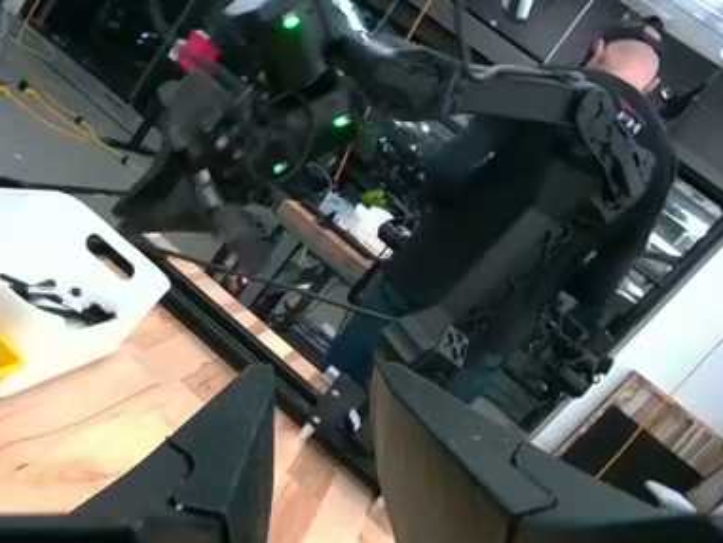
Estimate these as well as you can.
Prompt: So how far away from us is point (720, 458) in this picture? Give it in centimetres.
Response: 453 centimetres or so.

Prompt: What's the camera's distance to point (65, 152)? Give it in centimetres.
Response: Around 366 centimetres.

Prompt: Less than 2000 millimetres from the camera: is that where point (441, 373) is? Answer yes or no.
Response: yes

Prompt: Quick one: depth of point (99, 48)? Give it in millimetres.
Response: It's 5194 millimetres away.

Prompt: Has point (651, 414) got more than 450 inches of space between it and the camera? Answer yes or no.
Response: no

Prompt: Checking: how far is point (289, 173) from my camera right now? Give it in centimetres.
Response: Somewhere near 48 centimetres.

